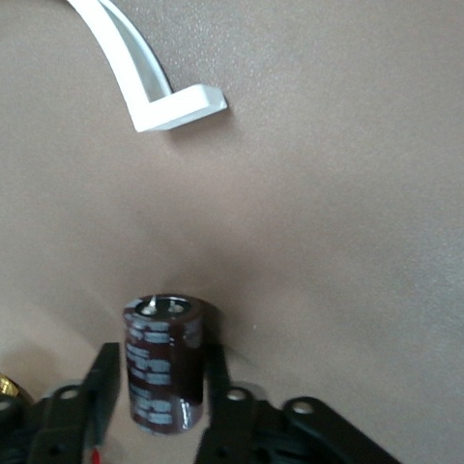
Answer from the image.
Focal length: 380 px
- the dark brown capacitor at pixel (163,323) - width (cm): 2.8
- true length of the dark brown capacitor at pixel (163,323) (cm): 5.1
